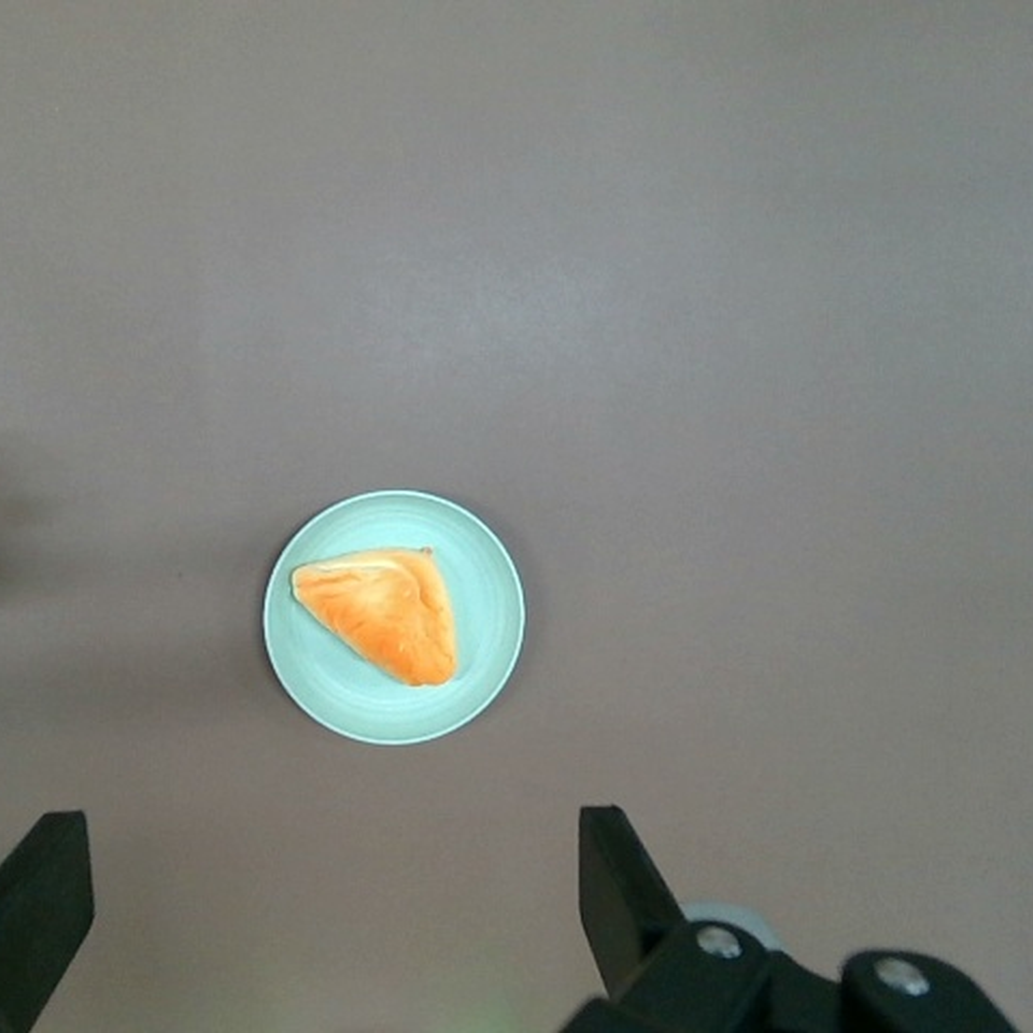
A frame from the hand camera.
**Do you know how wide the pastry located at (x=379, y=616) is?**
9.3 cm

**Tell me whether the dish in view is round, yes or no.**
Yes, it is round.

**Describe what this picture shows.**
A golden-brown triangular pastry sits on a round pale turquoise plate on a plain grey-brown surface, with black gripper fingers visible at the bottom edge.

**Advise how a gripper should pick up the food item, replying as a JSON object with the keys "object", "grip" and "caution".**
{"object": "triangular baked pastry", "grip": "close the jaws gently on opposite sides of the pastry", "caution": "use light force so it is not crushed, and avoid catching the plate's rim"}

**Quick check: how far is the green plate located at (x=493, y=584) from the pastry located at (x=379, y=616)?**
9.8 cm

